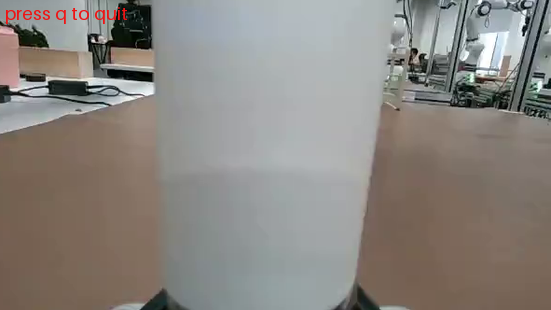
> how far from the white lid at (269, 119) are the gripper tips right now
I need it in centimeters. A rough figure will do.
approximately 10 centimeters
